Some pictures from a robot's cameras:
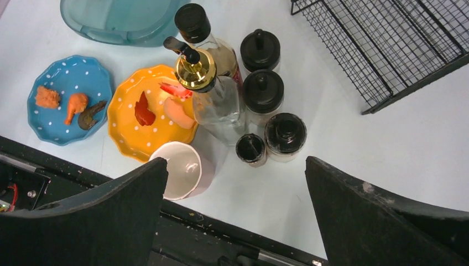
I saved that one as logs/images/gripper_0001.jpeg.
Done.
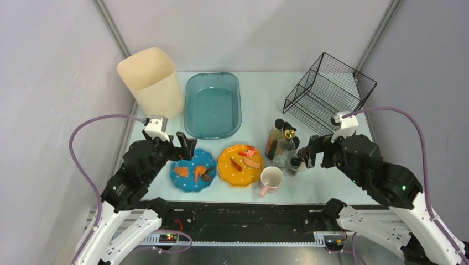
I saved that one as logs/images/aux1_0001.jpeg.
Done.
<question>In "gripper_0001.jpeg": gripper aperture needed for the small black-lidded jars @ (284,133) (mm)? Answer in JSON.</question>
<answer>{"result_mm": 57}</answer>
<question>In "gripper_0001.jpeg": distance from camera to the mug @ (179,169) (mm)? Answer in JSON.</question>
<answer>{"result_mm": 393}</answer>
